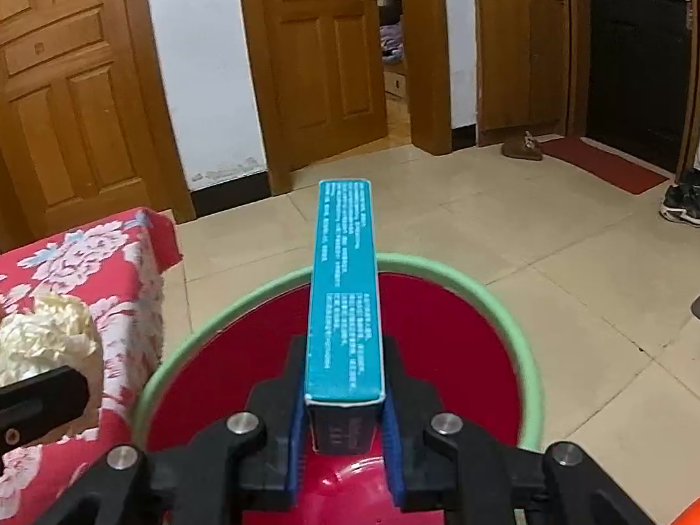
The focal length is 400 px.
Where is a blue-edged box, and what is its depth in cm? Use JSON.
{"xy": [345, 392], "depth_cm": 8.9}
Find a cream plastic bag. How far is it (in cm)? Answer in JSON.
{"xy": [58, 334], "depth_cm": 10.9}
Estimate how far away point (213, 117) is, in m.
1.497
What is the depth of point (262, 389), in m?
0.091
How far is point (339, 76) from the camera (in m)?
1.974
